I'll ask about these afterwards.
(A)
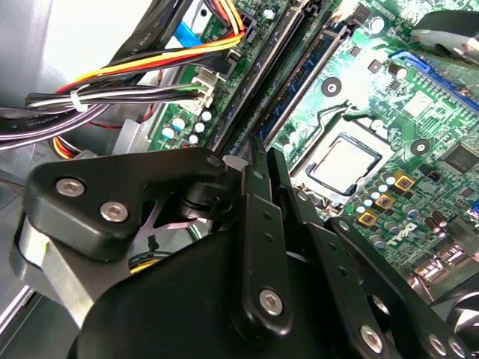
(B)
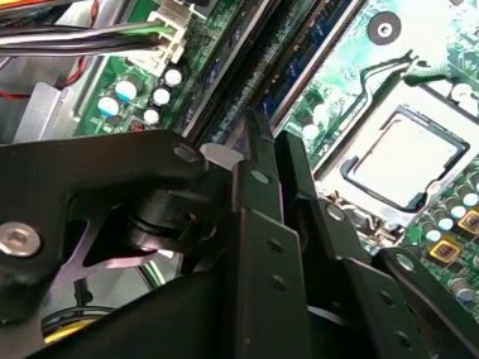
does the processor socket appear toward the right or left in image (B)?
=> right
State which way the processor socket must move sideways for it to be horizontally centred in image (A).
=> left
